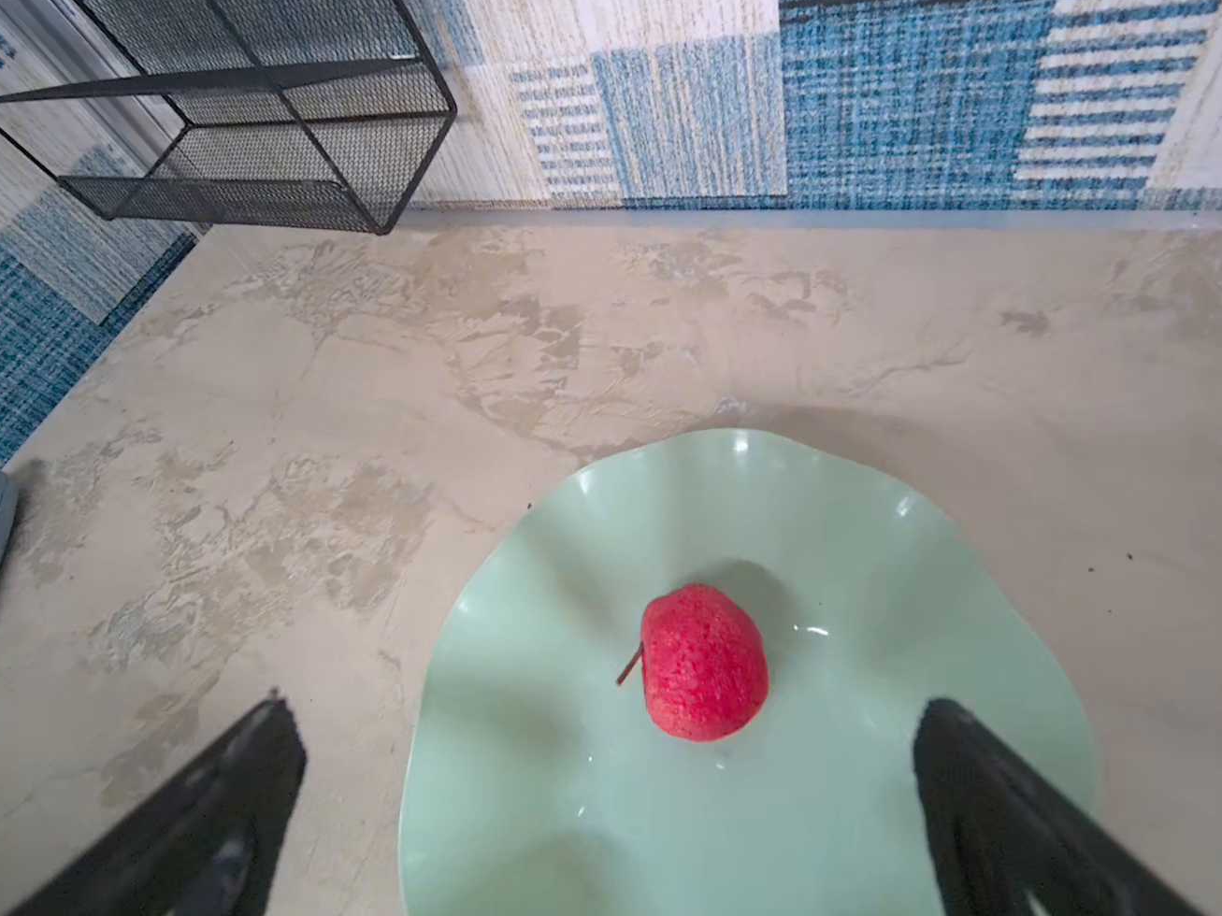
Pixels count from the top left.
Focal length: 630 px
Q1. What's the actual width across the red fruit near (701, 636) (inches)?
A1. 1.9

